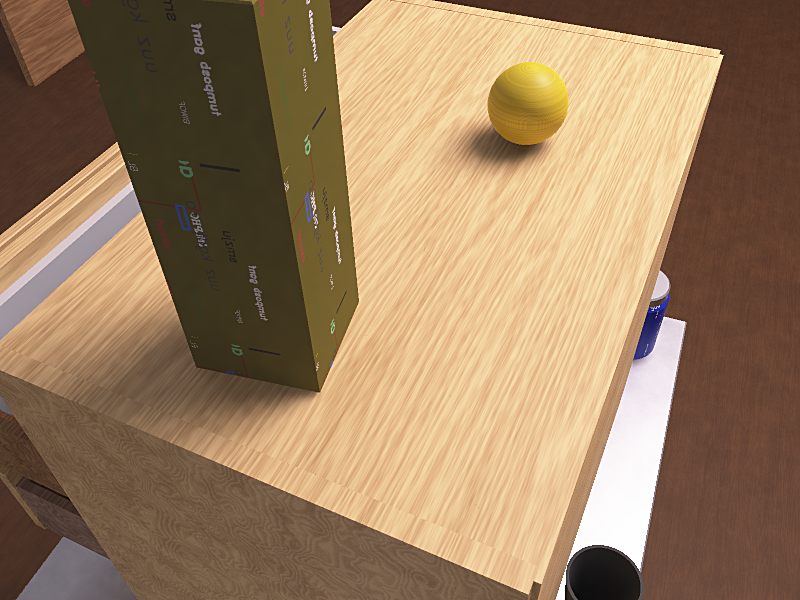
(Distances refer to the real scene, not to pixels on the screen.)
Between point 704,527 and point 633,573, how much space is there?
1.038m

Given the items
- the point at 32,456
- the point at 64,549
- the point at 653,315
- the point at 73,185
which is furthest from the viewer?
the point at 653,315

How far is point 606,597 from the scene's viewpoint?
0.754 m

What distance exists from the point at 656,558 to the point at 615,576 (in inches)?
37.07

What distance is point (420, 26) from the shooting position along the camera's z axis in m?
0.684

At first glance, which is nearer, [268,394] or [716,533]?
[268,394]

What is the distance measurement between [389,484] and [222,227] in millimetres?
142

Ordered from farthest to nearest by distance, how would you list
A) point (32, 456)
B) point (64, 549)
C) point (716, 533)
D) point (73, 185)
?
point (716, 533) → point (64, 549) → point (73, 185) → point (32, 456)

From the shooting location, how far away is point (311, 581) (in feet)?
1.393

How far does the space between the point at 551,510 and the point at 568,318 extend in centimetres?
12.2

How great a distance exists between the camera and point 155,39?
26.7 cm

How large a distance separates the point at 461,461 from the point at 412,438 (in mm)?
27

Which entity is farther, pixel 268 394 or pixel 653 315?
pixel 653 315

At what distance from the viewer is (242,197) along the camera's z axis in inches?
12.21

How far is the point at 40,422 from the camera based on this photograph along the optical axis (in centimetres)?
44.3

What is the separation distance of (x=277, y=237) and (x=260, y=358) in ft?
0.294

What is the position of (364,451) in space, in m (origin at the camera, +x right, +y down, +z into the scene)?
(-0.017, 0.074, 0.370)

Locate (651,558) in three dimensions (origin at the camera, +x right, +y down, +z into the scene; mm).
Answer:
(523, 538, 1570)

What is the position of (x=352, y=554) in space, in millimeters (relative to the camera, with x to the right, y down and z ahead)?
(-23, 125, 372)

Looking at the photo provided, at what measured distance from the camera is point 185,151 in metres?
0.301

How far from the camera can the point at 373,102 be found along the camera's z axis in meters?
0.596

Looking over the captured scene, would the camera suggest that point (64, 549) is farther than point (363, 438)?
Yes

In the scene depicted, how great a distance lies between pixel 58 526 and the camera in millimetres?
689
